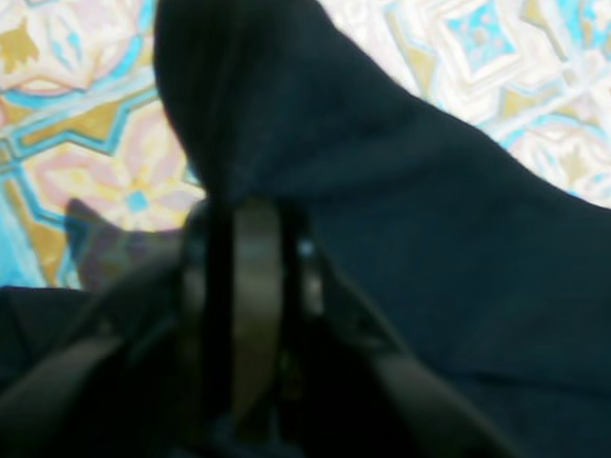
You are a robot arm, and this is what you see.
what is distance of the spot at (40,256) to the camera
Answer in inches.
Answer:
Its depth is about 7.9 inches.
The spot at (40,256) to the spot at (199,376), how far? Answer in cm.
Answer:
13.3 centimeters or so.
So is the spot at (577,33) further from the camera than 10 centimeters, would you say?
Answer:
yes
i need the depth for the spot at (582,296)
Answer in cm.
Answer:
Roughly 24.3 centimeters from the viewpoint.
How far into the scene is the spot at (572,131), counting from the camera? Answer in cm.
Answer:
Roughly 29.1 centimeters from the viewpoint.
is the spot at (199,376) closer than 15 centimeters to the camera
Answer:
yes
